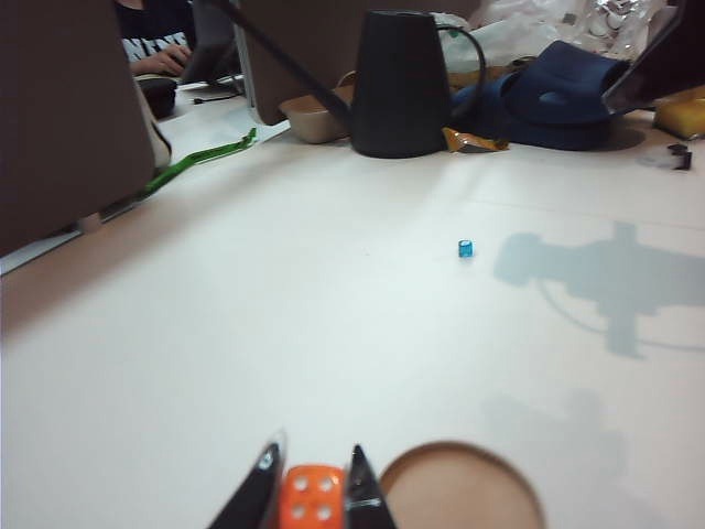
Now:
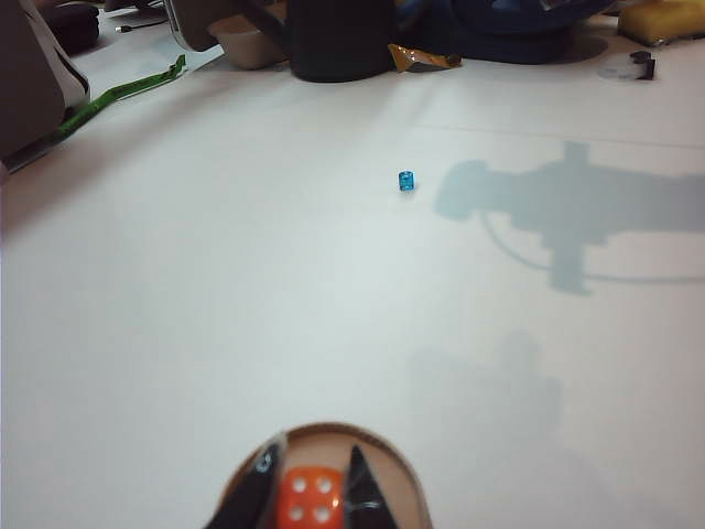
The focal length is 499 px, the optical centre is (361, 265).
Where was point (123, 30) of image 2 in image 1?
[195, 102]
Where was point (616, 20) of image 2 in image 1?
[652, 114]
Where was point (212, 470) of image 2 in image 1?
hidden
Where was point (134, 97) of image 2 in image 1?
[211, 162]
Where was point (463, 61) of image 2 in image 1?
[510, 145]
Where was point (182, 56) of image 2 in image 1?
[253, 129]
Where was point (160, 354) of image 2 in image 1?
[250, 387]
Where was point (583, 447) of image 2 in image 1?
[648, 495]
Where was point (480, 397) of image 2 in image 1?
[550, 444]
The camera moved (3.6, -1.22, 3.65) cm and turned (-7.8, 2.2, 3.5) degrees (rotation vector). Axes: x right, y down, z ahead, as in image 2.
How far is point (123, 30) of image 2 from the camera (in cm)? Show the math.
Match in image 1: (195, 102)
Lens distortion: small
Without the rotation = (195, 102) rotated by (7.8, -2.2, -3.5) degrees = (151, 32)
Shift in x = 151 - 123 = 28 px
Pixels from centre = 151 - 361 = -210 px
Depth = (focal length * move right - pixels from centre * move ahead) / shift = (499 * 3.6 - (-210) * 3.65) / 28 = (1796.4 - (-766.5)) / 28 = 2562.9 / 28 = 91.5 cm
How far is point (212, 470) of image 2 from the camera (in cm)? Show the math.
Match in image 1: hidden, so can't triangulate
Estimated depth: about 23.2 cm
